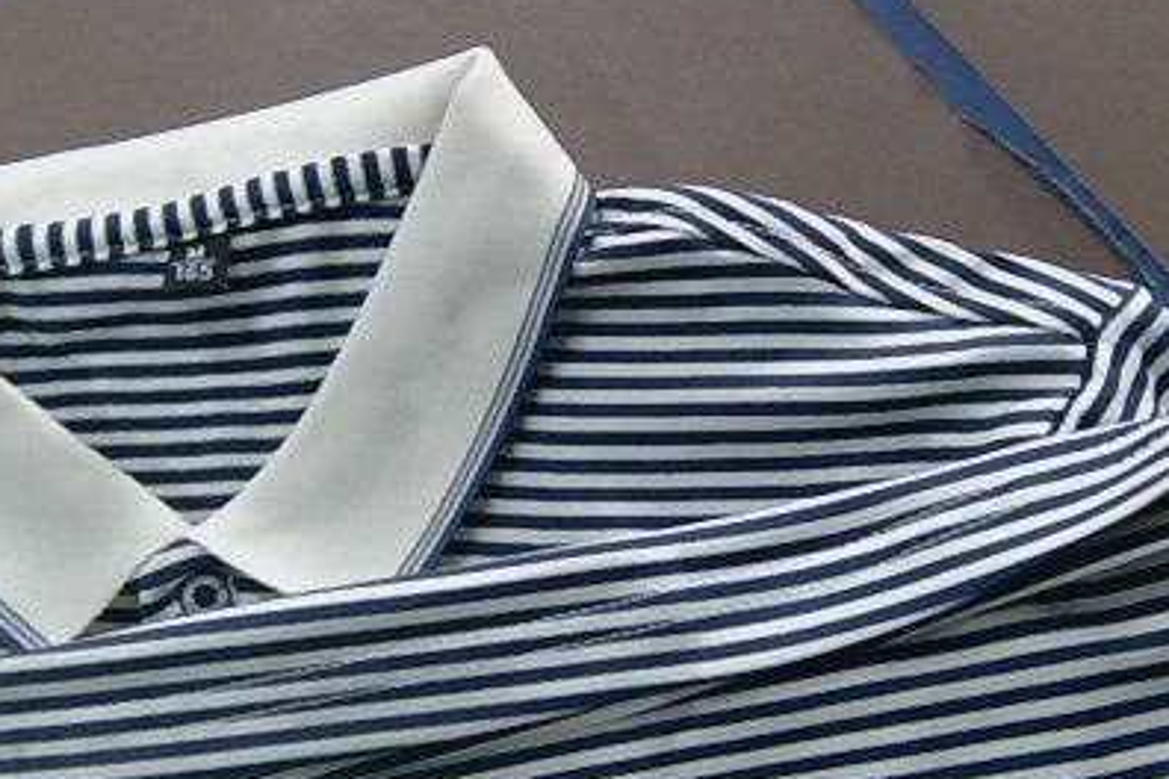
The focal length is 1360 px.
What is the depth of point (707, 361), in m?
0.297
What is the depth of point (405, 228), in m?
0.304
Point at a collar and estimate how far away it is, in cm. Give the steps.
Location: (13, 509)
Edges: (146, 138), (243, 570)
Apparent span = √((243 - 146)² + (570 - 138)²) = 443 px
Actual span ≈ 10.4 cm
Depth = focal length · actual span / apparent span = 1360 · 10.4 / 443 = 31.9 cm
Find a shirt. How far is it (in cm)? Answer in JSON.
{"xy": [399, 656], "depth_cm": 28.5}
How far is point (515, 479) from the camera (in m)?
0.301
